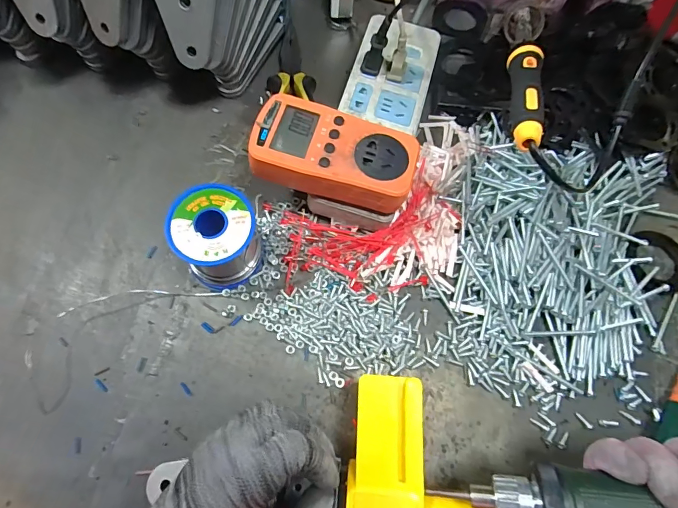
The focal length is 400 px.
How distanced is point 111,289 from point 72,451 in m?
0.126

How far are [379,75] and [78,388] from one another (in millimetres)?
380

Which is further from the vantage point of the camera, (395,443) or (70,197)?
(70,197)

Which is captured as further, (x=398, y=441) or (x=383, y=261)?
(x=383, y=261)

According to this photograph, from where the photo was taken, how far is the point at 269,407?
25.9cm

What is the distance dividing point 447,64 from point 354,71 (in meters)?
0.106

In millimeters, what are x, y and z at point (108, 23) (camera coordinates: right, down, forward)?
(-200, -200, 339)

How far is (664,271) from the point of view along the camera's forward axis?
375 millimetres

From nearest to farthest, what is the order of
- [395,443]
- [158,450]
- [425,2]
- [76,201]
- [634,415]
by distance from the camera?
[395,443], [158,450], [634,415], [76,201], [425,2]

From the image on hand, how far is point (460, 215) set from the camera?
36.7 centimetres

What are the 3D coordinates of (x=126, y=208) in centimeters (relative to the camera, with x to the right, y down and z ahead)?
(-20.0, -4.3, 36.7)

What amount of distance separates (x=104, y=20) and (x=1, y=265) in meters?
0.232

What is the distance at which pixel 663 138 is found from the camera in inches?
16.05

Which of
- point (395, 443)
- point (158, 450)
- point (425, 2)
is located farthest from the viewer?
point (425, 2)

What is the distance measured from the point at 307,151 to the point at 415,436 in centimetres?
21.4

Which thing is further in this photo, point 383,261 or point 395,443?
point 383,261

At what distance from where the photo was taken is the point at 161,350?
0.323 m

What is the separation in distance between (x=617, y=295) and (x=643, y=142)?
166 mm

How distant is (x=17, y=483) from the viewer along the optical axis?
0.281m

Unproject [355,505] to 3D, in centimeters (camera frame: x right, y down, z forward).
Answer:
(0.9, 15.5, 25.0)

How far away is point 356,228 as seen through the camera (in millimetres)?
359

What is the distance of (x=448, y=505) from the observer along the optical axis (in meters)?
0.259

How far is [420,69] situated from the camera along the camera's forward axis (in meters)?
0.403
